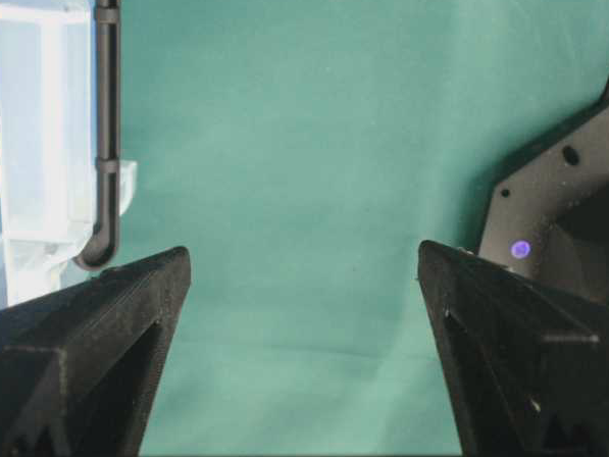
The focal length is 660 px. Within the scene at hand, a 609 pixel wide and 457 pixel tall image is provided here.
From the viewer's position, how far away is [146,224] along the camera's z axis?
39.6 centimetres

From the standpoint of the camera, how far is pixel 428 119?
0.377 metres

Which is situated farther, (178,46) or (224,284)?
(224,284)

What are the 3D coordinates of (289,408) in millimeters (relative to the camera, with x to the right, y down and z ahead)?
(-10, 123, 451)

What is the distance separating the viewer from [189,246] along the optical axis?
15.85 inches

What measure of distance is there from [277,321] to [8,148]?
0.799 ft

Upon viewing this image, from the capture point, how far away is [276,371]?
439 mm

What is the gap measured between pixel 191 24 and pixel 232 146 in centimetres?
6.9

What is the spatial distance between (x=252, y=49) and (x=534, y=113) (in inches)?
6.38

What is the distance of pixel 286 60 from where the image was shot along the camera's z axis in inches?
14.27

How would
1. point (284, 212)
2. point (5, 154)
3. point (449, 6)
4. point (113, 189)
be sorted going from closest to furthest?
point (5, 154) → point (113, 189) → point (449, 6) → point (284, 212)

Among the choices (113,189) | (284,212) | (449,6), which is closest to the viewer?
(113,189)

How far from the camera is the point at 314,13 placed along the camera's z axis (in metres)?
0.354

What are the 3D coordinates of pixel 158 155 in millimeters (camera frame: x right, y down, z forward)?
(-83, -42, 380)

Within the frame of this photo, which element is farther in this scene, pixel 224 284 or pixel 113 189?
pixel 224 284

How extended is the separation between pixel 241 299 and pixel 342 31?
0.567 feet

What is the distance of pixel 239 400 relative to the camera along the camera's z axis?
44.7 cm

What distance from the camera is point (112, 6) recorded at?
0.835ft

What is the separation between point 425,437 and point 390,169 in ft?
0.652

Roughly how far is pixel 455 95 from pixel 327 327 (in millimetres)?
165

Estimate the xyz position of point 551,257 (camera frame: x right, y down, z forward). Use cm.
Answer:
(14.2, 1.7, 38.0)

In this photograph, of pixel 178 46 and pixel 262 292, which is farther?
pixel 262 292

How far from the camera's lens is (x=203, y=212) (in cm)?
39.4
